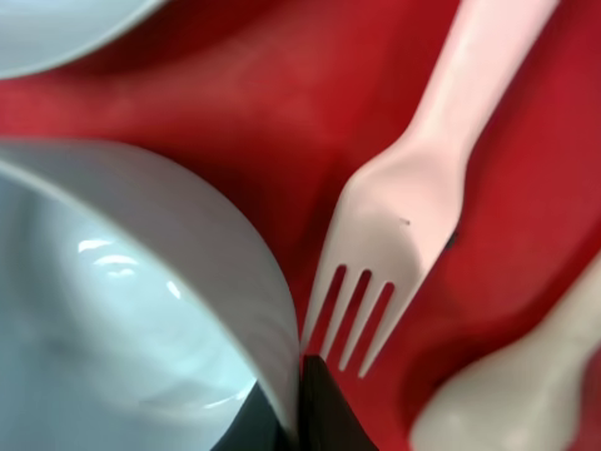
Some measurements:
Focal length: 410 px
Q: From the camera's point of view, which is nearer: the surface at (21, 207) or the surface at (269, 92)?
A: the surface at (269, 92)
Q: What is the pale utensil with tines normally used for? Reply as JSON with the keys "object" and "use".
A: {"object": "fork", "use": "picking up and eating food"}
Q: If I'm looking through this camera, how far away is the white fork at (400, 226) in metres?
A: 0.092 m
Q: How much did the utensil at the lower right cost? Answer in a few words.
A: Can't tell from the photo.
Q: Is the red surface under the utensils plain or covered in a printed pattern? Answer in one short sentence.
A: The red surface looks plain, with only some soft shadows and reflections on it.
